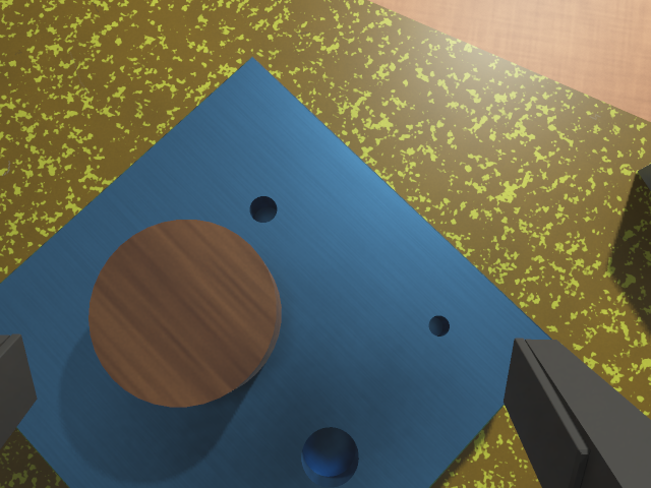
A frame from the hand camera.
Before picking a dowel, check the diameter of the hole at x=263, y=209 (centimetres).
1
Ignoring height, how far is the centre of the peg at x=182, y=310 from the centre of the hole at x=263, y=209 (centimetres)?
4
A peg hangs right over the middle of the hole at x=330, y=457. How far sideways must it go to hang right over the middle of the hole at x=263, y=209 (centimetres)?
8
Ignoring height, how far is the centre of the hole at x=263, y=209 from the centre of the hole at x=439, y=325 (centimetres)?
7
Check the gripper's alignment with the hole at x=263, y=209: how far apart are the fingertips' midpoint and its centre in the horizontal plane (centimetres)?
5
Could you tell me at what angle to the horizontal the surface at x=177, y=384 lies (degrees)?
0
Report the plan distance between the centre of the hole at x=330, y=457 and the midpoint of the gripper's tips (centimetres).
3
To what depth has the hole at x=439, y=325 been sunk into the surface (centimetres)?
1
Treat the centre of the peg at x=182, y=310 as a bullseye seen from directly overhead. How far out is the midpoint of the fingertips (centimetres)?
3
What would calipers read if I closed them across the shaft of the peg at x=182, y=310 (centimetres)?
5
